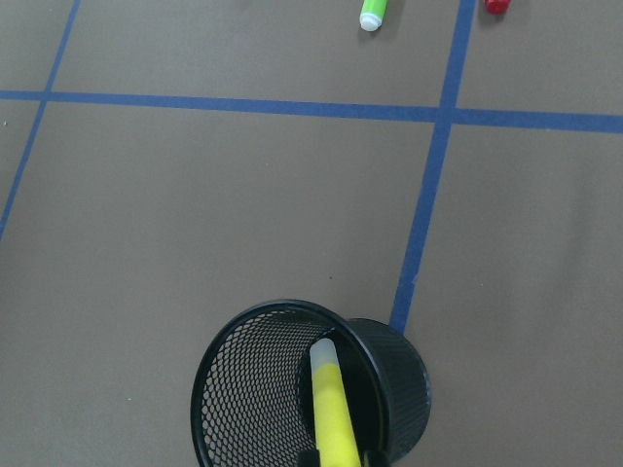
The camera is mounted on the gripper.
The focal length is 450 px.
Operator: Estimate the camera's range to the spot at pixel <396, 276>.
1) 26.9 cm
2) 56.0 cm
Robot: 1)
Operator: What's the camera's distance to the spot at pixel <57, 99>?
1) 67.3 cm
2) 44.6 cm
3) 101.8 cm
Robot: 2)
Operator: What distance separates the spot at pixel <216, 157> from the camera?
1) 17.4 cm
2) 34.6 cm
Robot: 2)
